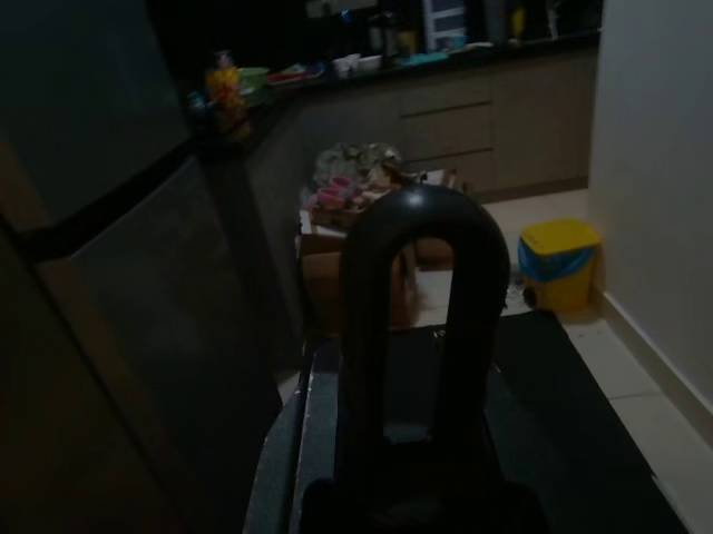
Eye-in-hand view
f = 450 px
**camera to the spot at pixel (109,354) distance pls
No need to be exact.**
0.63 m

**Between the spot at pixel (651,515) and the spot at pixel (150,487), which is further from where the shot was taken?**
The spot at pixel (651,515)

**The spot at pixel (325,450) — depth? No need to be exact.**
0.07 m

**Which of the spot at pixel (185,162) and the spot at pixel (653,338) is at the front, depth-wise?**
The spot at pixel (185,162)

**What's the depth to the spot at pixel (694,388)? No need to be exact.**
1.06 m

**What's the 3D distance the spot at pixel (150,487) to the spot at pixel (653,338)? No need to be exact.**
1.24 m

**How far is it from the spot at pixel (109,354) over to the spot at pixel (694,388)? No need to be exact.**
1.23 m

